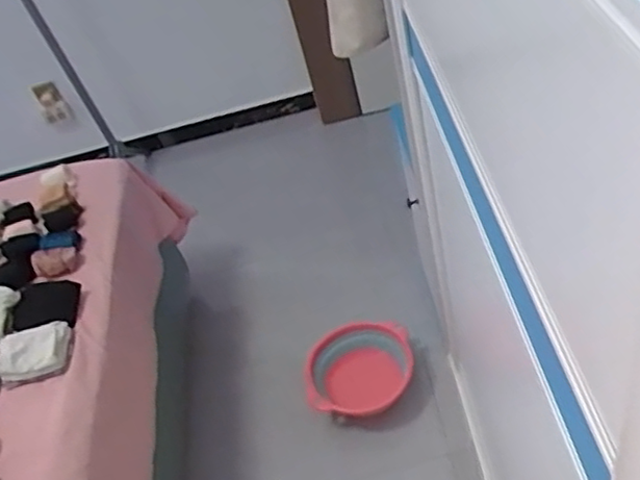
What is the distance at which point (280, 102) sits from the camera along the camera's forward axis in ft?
9.06

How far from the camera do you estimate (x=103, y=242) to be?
1611 mm

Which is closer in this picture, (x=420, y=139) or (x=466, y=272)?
(x=420, y=139)

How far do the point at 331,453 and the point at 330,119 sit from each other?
1.53 metres

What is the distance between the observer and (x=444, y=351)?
1.74m

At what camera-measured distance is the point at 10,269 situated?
5.139ft

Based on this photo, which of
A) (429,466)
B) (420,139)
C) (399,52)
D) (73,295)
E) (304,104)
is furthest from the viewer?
(304,104)

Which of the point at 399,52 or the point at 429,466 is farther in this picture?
the point at 429,466

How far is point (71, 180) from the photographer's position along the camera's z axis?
1.78m

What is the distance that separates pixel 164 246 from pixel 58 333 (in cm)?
63.4

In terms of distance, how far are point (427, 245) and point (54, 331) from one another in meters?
0.83

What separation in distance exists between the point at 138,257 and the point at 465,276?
2.761 feet

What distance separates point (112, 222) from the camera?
167.3cm

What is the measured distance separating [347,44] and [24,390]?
90.3cm

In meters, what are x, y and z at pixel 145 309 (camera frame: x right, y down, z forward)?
(-0.441, 0.176, 1.682)

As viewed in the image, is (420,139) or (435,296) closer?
(420,139)

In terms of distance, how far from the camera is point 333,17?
1069 mm

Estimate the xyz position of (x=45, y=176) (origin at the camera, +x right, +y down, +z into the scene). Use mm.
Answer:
(-761, -176, 1862)

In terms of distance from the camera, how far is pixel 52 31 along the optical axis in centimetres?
263.1

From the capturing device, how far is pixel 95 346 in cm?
142.3

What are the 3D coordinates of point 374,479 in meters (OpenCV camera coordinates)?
(0.133, 0.589, 1.617)

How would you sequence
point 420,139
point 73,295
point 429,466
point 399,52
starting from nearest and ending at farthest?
point 399,52 → point 420,139 → point 73,295 → point 429,466

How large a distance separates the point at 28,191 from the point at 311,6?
100.2 cm
